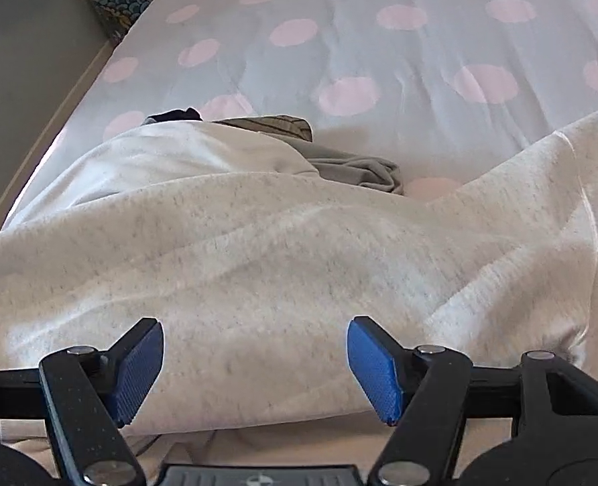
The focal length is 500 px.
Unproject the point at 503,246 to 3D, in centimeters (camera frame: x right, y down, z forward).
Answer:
(12.7, 0.4, 29.0)

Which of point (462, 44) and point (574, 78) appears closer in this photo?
point (574, 78)

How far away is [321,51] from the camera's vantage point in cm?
60.0

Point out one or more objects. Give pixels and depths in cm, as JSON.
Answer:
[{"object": "pale grey fleece sweatshirt", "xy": [491, 243], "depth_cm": 29.1}]

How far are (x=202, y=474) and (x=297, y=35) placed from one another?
2.165 feet

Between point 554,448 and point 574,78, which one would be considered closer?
point 554,448

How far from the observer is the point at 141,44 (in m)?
0.779

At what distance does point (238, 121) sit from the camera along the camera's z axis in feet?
1.537

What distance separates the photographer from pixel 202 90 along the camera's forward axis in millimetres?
618

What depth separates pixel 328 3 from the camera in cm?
68.9

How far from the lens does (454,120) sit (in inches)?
18.32

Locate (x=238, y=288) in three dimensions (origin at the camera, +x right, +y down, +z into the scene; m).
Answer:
(-0.034, 0.026, 0.282)

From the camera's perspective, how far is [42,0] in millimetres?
1493

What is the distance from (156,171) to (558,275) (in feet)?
0.901

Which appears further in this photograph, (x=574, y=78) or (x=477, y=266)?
(x=574, y=78)

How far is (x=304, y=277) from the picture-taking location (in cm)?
28.4

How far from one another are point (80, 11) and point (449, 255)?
1961mm

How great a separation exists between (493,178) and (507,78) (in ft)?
0.557
